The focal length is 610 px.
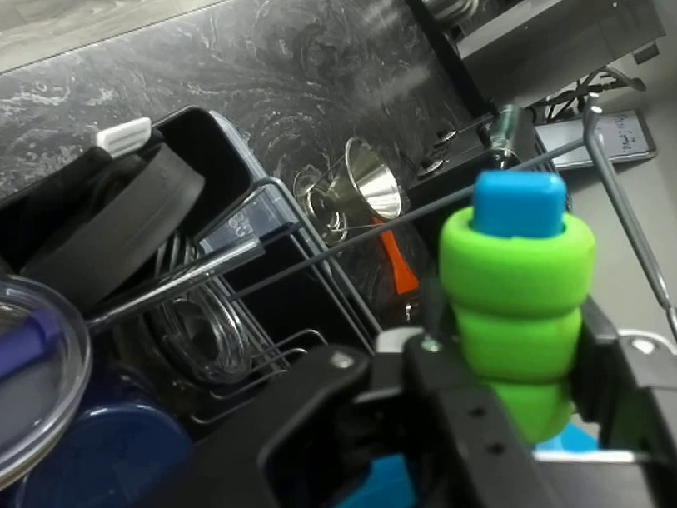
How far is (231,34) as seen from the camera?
0.734 metres

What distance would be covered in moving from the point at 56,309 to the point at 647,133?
126.5 centimetres

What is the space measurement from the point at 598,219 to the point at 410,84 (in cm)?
44.2

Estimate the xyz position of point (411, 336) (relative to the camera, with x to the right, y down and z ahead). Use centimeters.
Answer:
(1.6, 1.8, 13.2)

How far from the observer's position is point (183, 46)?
649 millimetres

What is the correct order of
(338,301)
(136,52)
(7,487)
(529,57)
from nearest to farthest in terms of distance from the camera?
(7,487), (338,301), (136,52), (529,57)

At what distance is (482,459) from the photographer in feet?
0.280

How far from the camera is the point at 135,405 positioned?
0.222 m

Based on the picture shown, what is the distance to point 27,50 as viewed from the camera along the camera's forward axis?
1.664 m

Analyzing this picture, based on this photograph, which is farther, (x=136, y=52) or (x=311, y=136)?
(x=311, y=136)

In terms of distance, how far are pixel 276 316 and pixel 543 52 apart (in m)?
1.171

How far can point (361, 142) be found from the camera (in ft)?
2.355

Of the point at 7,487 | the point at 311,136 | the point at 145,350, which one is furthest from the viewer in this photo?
the point at 311,136

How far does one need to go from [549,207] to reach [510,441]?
6.1cm

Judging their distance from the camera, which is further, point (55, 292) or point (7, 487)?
point (55, 292)

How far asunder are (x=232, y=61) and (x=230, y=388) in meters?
0.436

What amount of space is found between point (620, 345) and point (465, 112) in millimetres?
1392

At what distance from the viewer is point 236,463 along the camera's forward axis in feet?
0.308

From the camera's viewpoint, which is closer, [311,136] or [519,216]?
[519,216]

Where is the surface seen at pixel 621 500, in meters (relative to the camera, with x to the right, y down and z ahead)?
(0.040, 0.035, 0.084)

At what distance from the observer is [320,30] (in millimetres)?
940

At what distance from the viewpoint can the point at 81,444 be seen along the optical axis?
8.30 inches

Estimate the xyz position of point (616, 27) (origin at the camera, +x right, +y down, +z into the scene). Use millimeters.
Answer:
(600, -491, 1266)
